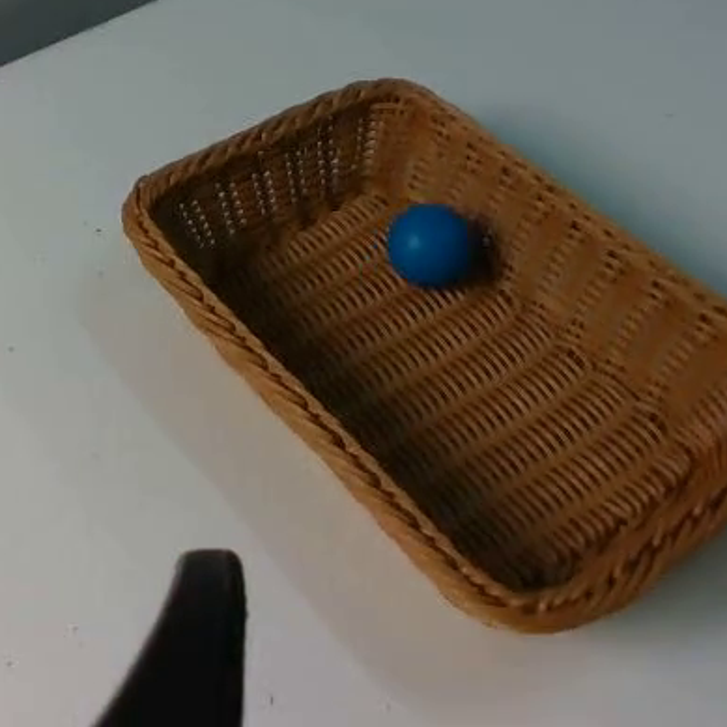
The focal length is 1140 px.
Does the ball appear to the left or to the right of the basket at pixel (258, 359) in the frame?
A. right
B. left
A
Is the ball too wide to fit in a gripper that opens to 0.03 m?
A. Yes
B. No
A
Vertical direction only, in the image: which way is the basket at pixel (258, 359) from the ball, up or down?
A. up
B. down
B
